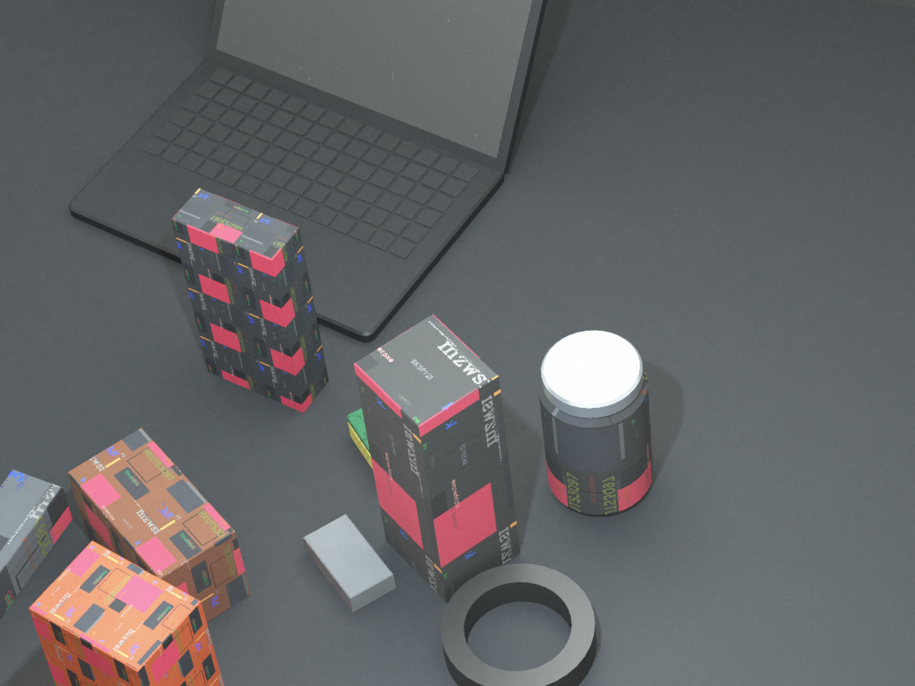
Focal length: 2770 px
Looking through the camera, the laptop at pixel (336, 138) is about 2.29 m away.
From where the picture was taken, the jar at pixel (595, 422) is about 1.94 m away.
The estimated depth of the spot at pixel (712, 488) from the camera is 2.03 m.
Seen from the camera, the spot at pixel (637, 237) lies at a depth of 2.21 m.
